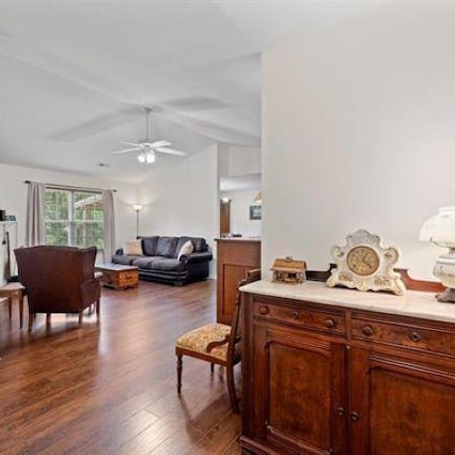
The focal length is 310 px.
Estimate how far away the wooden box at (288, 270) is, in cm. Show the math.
Opposite edges: (270, 269), (306, 269)
Physical span ≈ 22.5 cm
Apparent span = 306 − 270 = 36 px
Distance = focal length × physical span / apparent span = 310 × 22.5 / 36 = 193.8 cm
